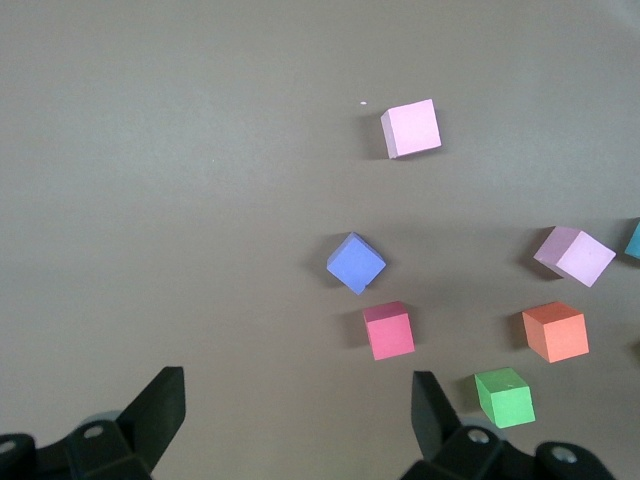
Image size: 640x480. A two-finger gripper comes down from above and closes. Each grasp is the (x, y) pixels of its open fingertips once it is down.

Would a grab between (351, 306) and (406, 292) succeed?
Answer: No

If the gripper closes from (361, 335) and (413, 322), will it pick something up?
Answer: Yes

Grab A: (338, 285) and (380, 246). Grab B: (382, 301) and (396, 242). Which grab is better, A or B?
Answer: A

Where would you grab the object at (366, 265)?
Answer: [[335, 280], [372, 242]]

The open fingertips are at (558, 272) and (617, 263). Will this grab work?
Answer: No

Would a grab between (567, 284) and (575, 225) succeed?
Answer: Yes

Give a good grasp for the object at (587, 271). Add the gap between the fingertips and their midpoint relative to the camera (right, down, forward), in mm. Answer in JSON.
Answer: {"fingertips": [[554, 278], [587, 231]], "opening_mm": 83, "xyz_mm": [367, 16, 569]}

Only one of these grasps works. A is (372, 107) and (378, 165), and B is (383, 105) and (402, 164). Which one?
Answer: B

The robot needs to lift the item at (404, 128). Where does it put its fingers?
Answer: [[404, 160], [411, 100]]

